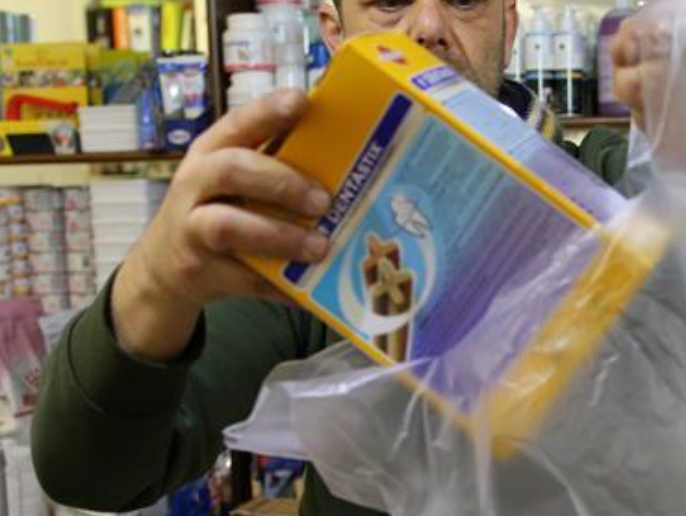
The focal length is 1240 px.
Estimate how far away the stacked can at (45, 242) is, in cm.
271.9
